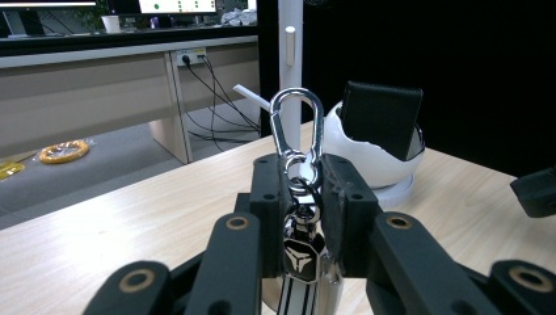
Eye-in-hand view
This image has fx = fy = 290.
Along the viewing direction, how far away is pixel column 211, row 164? ~18.5 inches
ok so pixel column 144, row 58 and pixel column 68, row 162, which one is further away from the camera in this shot pixel column 68, row 162
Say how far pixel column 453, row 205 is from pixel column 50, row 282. ~18.1 inches
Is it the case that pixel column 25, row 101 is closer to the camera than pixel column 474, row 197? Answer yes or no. no
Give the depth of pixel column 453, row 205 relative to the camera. ~14.5 inches
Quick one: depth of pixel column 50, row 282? ~10.6 inches
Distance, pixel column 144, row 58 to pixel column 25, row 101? ~20.3 inches
